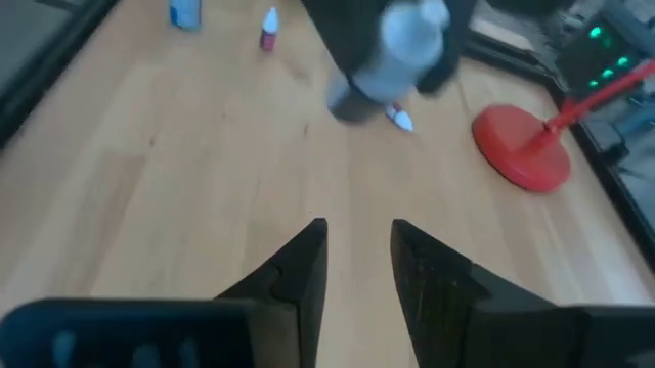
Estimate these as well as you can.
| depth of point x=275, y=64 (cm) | 40.7 |
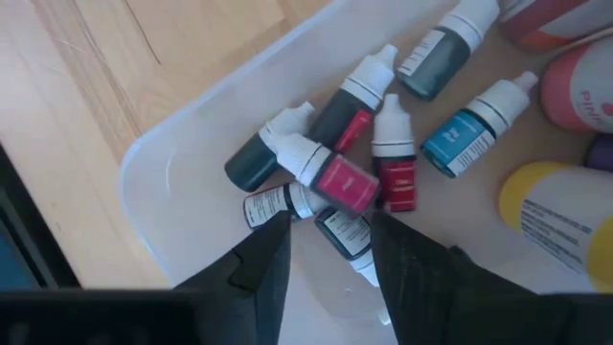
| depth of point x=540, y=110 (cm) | 12.6 |
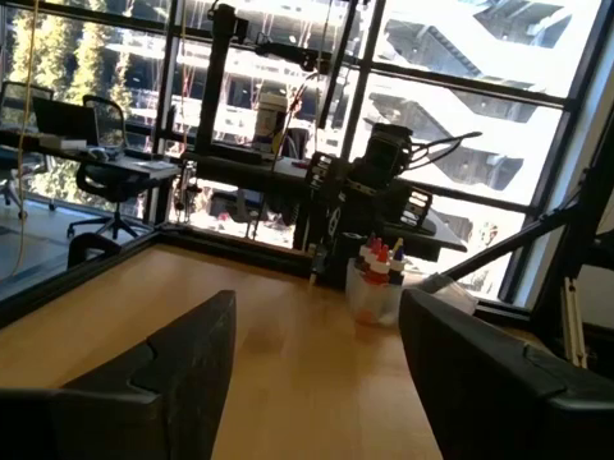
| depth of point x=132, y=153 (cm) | 216.1 |
